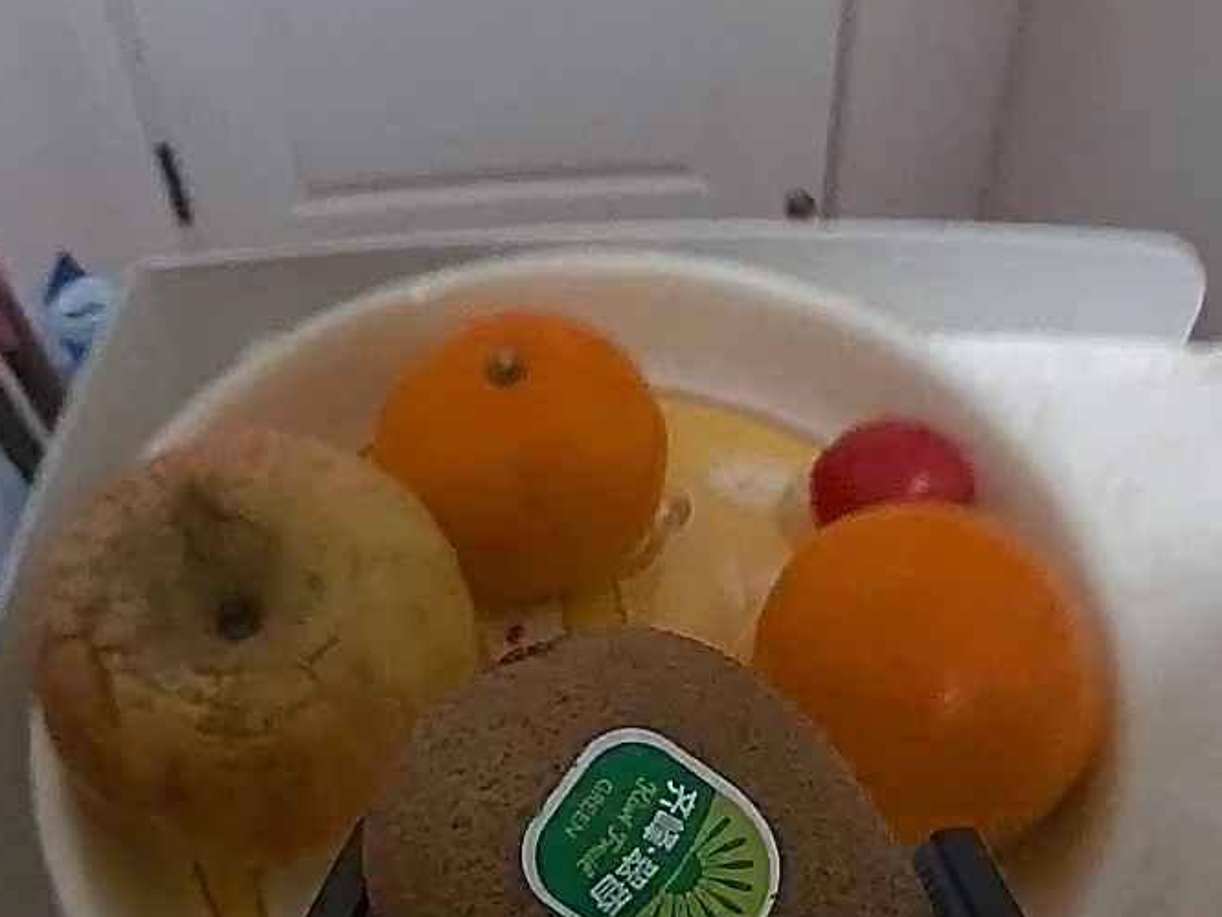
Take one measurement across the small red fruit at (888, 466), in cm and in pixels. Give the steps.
Actual size ~ 3.1 cm
Opposite edges: (811, 477), (966, 456)
Apparent size = sqrt((966 - 811)**2 + (477 - 456)**2) = 156 px
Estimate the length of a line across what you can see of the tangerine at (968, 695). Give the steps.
Actual size ~ 5.8 cm
Opposite edges: (827, 525), (1058, 804)
Apparent size = sqrt((1058 - 827)**2 + (804 - 525)**2) = 362 px
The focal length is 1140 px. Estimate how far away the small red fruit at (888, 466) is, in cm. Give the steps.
Depth = focal length * actual size / apparent size = 1140 * 3.1 / 156 = 22.7 cm
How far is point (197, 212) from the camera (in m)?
1.182
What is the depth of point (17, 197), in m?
0.892
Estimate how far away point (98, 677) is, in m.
0.153
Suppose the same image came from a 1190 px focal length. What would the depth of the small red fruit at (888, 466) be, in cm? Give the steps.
Depth = focal length * actual size / apparent size = 1190 * 3.1 / 156 = 23.6 cm
